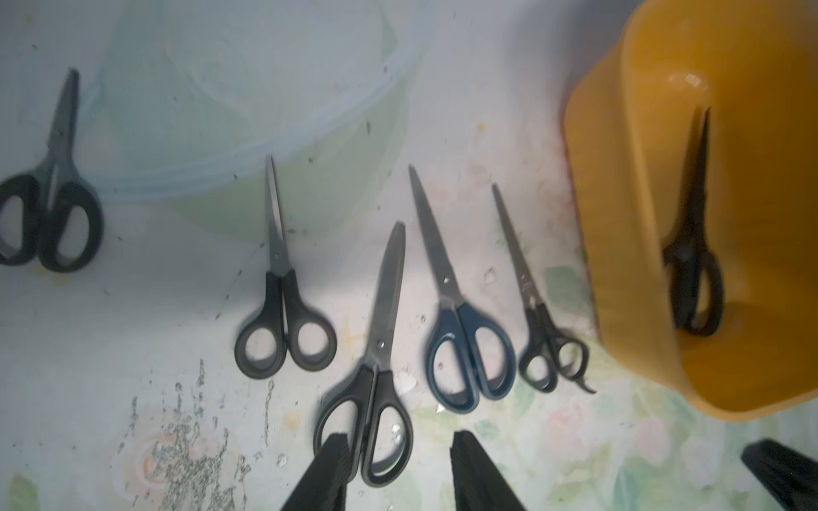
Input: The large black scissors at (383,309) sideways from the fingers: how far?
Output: 1.2 cm to the left, roughly.
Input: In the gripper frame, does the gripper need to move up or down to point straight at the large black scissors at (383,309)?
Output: The gripper should go down.
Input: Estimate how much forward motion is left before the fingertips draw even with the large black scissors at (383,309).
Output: 10.9 cm from the fingertips.
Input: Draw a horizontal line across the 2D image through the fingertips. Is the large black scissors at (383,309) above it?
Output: Yes.
